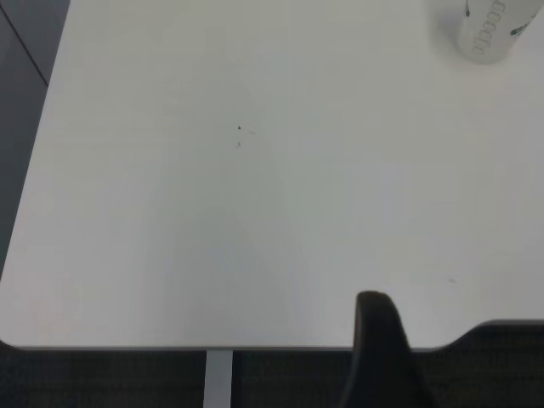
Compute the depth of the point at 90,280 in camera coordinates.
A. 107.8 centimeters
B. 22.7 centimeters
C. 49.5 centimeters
C
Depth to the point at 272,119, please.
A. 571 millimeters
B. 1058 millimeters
A
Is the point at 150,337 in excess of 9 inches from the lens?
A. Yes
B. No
A
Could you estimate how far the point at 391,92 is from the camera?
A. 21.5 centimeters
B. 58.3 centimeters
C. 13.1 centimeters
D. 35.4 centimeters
B
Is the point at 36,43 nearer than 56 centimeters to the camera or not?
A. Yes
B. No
B
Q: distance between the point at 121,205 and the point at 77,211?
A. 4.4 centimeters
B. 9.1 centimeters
A
